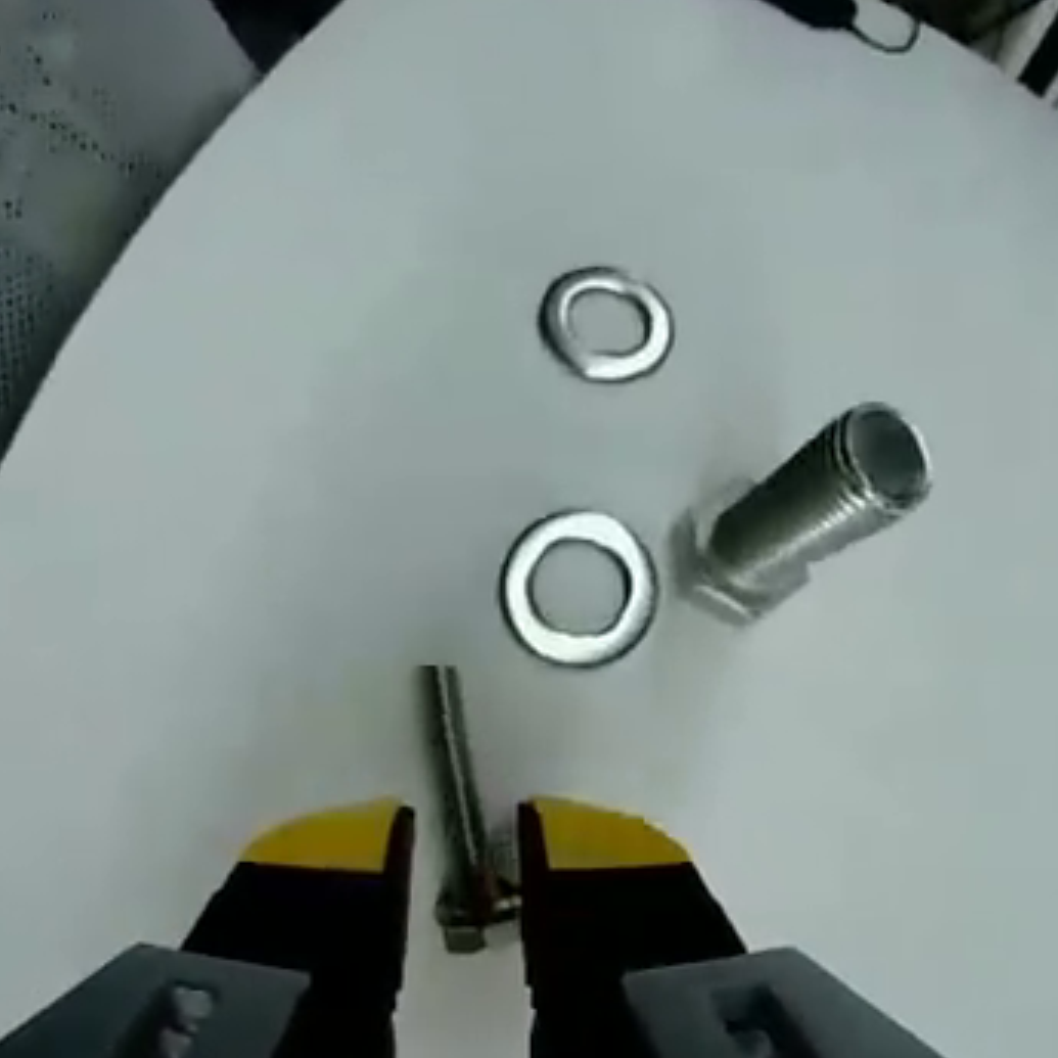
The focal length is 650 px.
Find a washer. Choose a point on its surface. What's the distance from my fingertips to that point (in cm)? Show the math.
Where the fingertips would meet: at (494, 782), depth ≈ 12.8 cm
Washer: at (571, 648), depth ≈ 14.1 cm
Forward = object depth - fingertip depth = 14.1 - 12.8 = 1.3 cm
Right of the fingertips ≈ 1.8 cm
Down from the fingertips ≈ -2.6 cm
Distance = sqrt(forward^2 + right^2 + down^2) = sqrt(1.3^2 + 1.8^2 + (-2.6)^2) = 3.4 cm
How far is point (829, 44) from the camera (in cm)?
21.8
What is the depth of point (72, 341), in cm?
17.3
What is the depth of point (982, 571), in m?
0.141
